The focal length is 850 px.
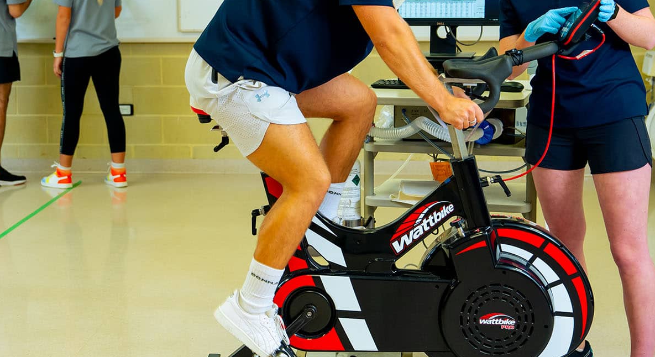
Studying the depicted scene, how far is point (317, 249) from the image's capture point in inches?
88.1

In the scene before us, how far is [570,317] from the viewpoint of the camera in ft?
7.27

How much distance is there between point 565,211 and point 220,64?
3.50 feet

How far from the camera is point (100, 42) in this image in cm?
504

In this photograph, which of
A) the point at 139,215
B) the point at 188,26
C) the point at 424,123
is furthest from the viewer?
the point at 188,26

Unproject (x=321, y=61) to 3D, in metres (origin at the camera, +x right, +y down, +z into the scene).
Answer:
(-0.01, -0.29, 2.12)

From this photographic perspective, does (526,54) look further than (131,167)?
No

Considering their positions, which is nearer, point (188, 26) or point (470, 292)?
point (470, 292)

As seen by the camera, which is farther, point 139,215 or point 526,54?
point 139,215

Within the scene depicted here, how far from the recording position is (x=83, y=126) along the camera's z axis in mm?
5622

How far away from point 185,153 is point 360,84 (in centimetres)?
356

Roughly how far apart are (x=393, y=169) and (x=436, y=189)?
3.45 meters

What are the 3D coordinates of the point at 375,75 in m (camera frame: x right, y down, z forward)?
(0.31, -0.68, 5.61)

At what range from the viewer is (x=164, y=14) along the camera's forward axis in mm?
5448

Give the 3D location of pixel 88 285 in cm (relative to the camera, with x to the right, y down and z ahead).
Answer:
(-96, 43, 335)

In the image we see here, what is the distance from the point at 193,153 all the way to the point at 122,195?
81cm

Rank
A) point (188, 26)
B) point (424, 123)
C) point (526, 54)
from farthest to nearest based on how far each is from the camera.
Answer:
point (188, 26) > point (424, 123) > point (526, 54)

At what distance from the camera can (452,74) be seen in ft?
6.52

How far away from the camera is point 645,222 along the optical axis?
2.30 meters

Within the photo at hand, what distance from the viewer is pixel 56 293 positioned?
324 cm

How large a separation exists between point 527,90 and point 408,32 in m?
1.21

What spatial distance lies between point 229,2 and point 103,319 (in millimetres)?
1415

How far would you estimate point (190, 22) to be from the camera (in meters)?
5.45
